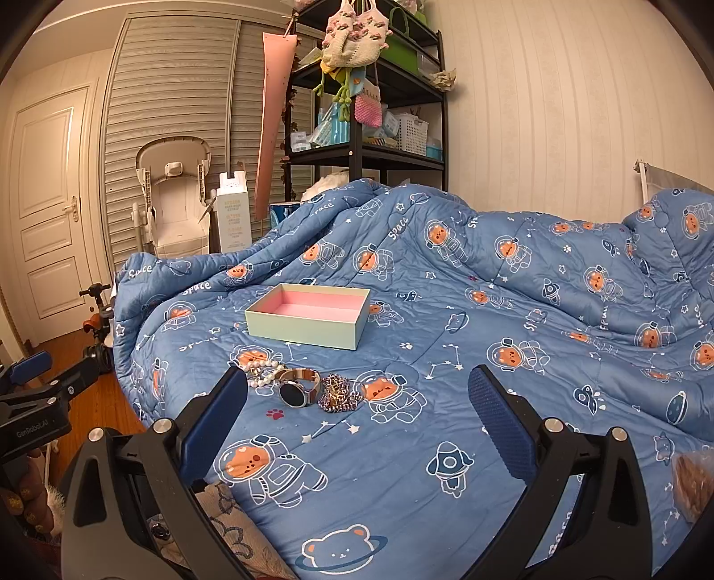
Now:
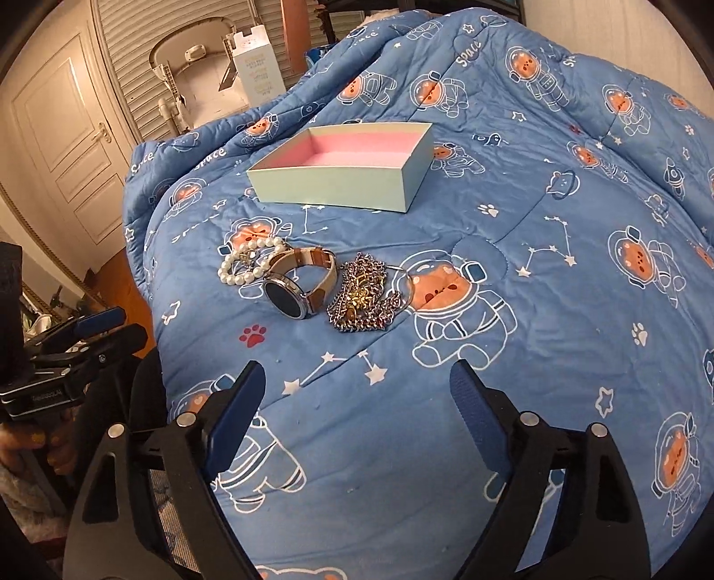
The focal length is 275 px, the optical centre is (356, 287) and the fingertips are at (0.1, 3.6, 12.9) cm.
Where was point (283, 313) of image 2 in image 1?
[289, 404]
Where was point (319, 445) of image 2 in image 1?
[330, 462]
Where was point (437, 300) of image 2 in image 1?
[379, 394]
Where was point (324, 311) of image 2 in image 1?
[316, 403]
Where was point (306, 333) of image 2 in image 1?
[308, 413]
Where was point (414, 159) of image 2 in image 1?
[360, 317]
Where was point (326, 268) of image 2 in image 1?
[312, 380]
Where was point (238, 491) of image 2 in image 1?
[283, 496]
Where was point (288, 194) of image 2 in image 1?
[274, 333]
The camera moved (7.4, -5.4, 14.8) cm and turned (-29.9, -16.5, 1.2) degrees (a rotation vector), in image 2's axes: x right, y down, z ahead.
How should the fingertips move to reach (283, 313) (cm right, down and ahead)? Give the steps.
Same point in image 1: (289, 404)
Lens distortion: too large to triangulate
Depth by eye ≈ 20.3 cm
Right of the camera = (x − centre x) × depth ÷ focal length = (283 − 356) × 20.3 ÷ 275 = -5.4 cm
Down from the camera = (y − centre y) × depth ÷ focal length = (313 − 287) × 20.3 ÷ 275 = 1.9 cm
Offset = (right, down, depth) − fingertips = (-5.4, 1.9, 20.3) − (0.1, 3.6, 12.9) = (-5.5, -1.7, 7.4) cm
Would closing now pinch that exact spot? no
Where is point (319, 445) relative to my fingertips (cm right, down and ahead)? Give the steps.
Same point in image 1: (330, 462)
Lens distortion: too large to triangulate
Depth by eye ≈ 13.5 cm
Right of the camera ≈ -2.1 cm
Down from the camera ≈ 8.9 cm
Offset = (right, down, depth) − fingertips = (-2.1, 8.9, 13.5) − (0.1, 3.6, 12.9) = (-2.2, 5.3, 0.6) cm
Would closing now pinch that exact spot? no
